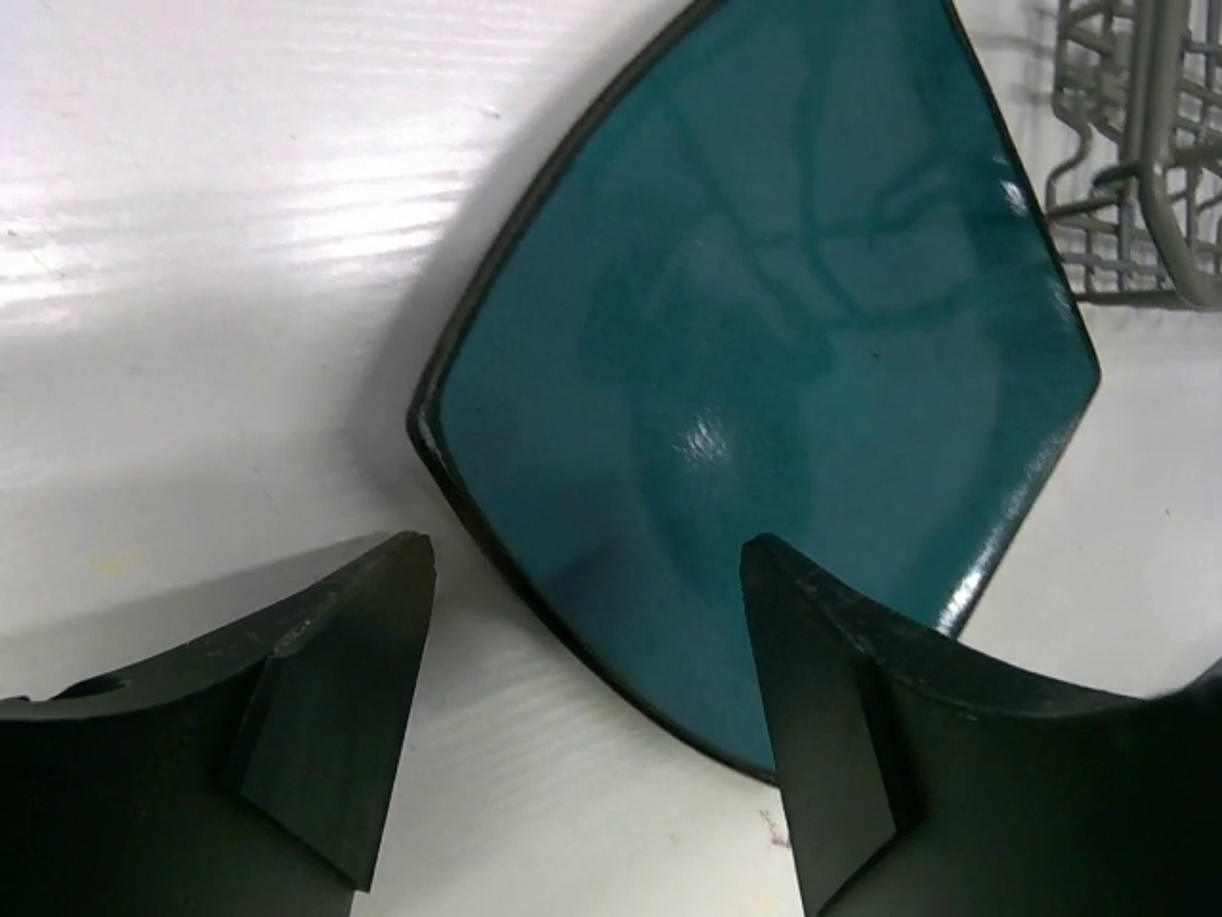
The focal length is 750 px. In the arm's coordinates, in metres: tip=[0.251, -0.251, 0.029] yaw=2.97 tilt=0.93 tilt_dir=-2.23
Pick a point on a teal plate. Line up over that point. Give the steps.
Teal plate: at (764, 363)
Going straight down, the gripper lands at: (587, 550)
Gap right in the picture ≈ 0.045 m
Gap up in the picture ≈ 0.037 m
Picture right, in the arm's axes = (cos(yaw), sin(yaw)) = (cos(2.97), sin(2.97)) = (-0.985, 0.171)
Picture up, in the arm's axes = (-sin(yaw), cos(yaw)) = (-0.171, -0.985)
Move = gap right · picture right + gap up · picture up = 0.045 · (-0.985, 0.171) + 0.037 · (-0.171, -0.985) = (-0.051, -0.029) m
New position = tip + move = (0.251, -0.251) + (-0.051, -0.029) = (0.200, -0.280) m
Length of the move = √((-0.051)² + (-0.029)²) = 0.059 m
Lined up before moving (within 0.02 m)? 0.059 ≥ 0.02, so no
